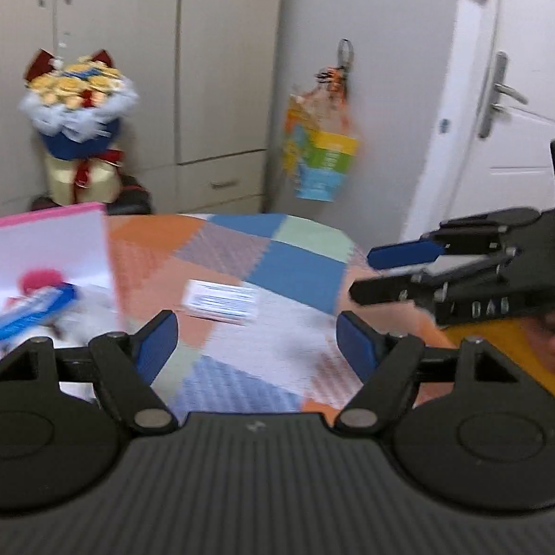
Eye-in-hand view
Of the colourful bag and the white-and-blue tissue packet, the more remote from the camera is the colourful bag.
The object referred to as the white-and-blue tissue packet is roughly 0.086 meters long.
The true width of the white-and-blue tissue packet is 0.044 meters.
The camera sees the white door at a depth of 0.685 meters.
